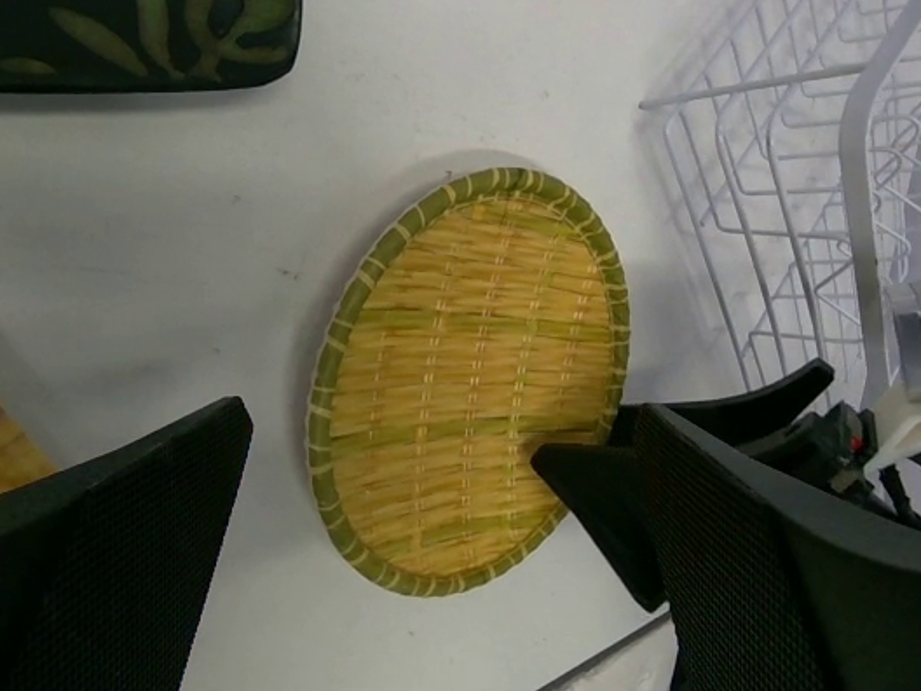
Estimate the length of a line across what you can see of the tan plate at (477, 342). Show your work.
Physical size ≈ 17.2 cm
Opposite edges: (360, 569), (573, 190)
Size in pixels = sqrt((573 - 360)^2 + (569 - 190)^2) = 435 px
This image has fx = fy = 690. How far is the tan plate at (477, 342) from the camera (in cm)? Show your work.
Depth = focal length * physical size / size in pixels = 690 * 17.2 / 435 = 27.3 cm
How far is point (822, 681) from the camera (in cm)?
7.1
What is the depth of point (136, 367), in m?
0.20
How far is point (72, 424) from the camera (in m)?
0.19
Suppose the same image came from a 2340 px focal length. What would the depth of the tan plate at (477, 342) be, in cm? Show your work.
Depth = focal length * physical size / size in pixels = 2340 * 17.2 / 435 = 92.5 cm
